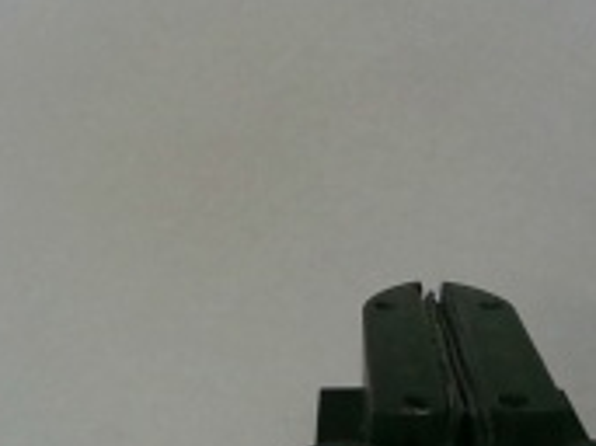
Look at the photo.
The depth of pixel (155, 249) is 0.200 m.
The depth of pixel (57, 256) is 0.209 m.
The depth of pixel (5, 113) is 0.259 m.
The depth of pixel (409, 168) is 0.191 m.
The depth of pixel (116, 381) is 0.177 m.
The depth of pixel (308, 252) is 0.184 m.
